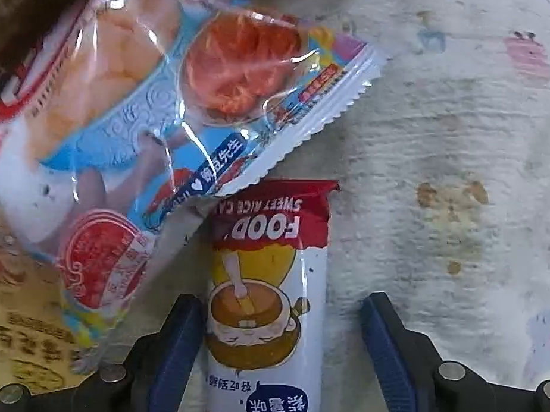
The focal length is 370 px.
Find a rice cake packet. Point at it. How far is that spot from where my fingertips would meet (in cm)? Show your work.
Where the fingertips would meet: at (286, 310), depth ≈ 12.9 cm
Rice cake packet: at (265, 337), depth ≈ 9.7 cm
Ahead = object depth − fingertip depth = 9.7 − 12.9 = -3.2 cm
Right of the fingertips ≈ -0.6 cm
Down from the fingertips ≈ -0.1 cm
Distance = √(ahead² + right² + down²) = √((-3.2)² + (-0.6)² + (-0.1)²) = 3.3 cm
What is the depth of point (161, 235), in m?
0.085
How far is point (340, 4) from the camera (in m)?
0.123
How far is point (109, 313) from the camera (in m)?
0.078
